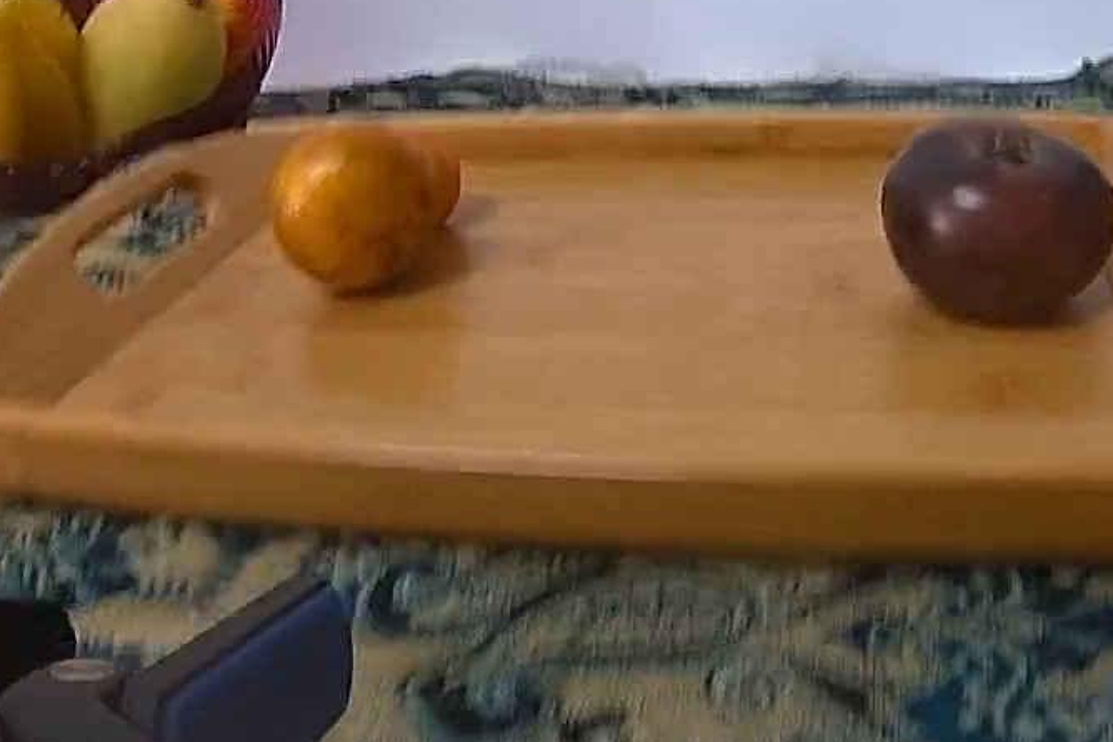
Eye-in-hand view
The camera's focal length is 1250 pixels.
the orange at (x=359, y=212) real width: 5.1 centimetres
